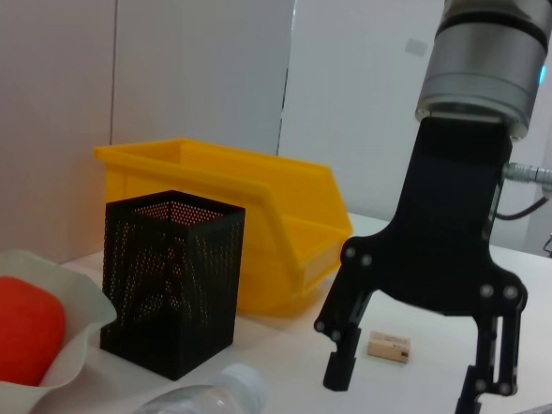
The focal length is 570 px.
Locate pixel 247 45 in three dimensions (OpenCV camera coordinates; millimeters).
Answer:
(-39, -226, 798)

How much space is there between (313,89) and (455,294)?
0.699 metres

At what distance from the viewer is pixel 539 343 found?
519 millimetres

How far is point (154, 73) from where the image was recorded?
63.2 cm

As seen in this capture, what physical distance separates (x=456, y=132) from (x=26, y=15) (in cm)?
37.8

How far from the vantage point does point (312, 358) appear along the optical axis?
0.442m

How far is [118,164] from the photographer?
1.718ft

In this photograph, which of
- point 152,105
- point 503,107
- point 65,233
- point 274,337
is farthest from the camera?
point 152,105

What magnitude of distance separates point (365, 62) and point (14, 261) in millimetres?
622

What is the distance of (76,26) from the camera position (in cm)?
52.2

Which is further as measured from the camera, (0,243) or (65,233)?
(65,233)

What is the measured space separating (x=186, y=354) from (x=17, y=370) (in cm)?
10.9

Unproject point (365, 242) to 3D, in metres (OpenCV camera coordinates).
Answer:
(0.044, 0.017, 0.278)

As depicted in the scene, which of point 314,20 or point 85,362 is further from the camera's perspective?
point 314,20

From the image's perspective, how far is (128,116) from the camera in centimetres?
60.9

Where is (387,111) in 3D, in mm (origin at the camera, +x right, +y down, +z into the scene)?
(172, -147, 883)

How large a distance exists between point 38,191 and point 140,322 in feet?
0.661

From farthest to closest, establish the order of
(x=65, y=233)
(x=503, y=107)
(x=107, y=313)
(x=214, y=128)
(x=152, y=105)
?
(x=214, y=128), (x=152, y=105), (x=65, y=233), (x=107, y=313), (x=503, y=107)

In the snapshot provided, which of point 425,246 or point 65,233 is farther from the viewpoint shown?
point 65,233

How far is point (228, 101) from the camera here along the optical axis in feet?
2.572

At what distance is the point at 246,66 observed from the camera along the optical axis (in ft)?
2.641

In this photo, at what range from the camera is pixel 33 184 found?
0.518 meters

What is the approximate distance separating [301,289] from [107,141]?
26.0 cm
